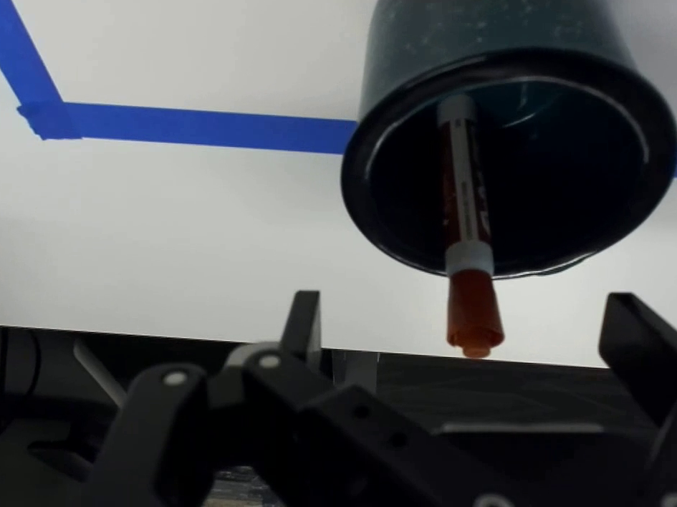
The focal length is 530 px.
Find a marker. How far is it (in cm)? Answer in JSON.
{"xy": [467, 200], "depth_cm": 18.4}
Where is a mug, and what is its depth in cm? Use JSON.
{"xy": [499, 27], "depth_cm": 13.9}
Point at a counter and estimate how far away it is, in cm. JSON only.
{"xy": [170, 220], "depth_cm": 33.9}
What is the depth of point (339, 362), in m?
0.980
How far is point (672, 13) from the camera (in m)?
0.207
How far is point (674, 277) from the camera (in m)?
0.347
